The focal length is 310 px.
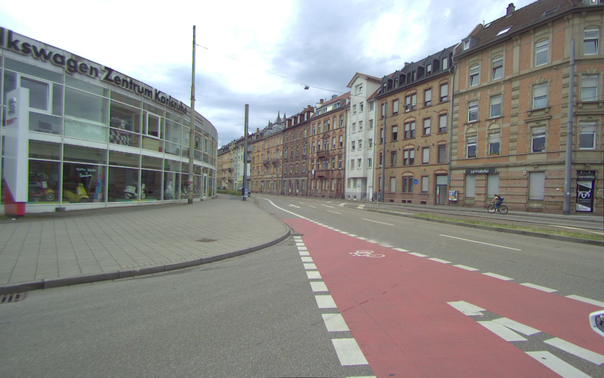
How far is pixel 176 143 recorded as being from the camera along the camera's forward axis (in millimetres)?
24383

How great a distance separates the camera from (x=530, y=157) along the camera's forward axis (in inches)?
1043

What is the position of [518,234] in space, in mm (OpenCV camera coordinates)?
(7498, 1450, 10830)

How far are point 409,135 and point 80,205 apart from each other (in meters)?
34.4

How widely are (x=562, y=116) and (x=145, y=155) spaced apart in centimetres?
3147

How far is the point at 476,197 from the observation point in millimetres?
30901

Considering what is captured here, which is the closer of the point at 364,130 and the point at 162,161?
the point at 162,161

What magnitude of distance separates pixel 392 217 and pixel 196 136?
22412 mm

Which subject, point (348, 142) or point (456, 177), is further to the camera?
point (348, 142)

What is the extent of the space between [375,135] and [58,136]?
37.3 m

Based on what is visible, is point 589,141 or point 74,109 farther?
point 589,141

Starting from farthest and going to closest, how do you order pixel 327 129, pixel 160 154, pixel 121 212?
pixel 327 129, pixel 160 154, pixel 121 212

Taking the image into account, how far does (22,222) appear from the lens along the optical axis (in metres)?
9.94

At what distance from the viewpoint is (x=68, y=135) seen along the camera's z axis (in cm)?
1482

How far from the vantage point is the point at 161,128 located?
68.0 feet

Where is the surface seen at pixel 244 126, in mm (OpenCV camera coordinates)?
(-6199, -6388, 32037)

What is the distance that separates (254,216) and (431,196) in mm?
27113

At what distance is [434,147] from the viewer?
35385 millimetres

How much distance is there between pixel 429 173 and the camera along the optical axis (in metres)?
36.0

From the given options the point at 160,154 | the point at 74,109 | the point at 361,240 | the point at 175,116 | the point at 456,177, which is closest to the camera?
the point at 361,240

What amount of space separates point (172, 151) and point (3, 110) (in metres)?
10.5

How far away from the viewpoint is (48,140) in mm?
14643

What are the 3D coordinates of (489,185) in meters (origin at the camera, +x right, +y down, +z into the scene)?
(17.96, -0.59, 30.06)
